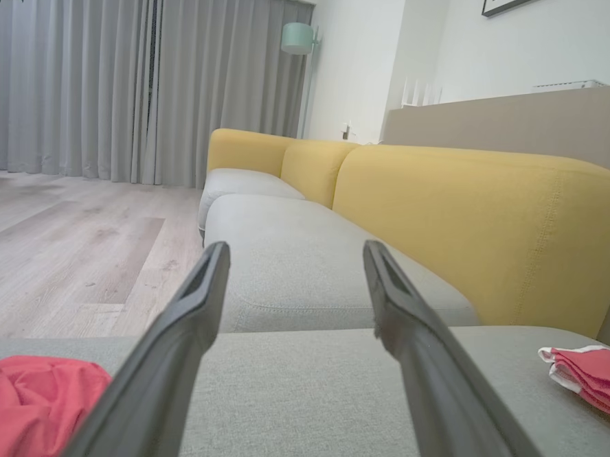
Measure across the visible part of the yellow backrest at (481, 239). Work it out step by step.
Physical span ≈ 39.6 cm
Opposite edges: (473, 305), (492, 152)
Apparent span = √((492 − 473)² + (305 − 152)²) = 154 px
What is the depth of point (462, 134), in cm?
133.5
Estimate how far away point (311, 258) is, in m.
0.771
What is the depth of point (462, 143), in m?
1.330
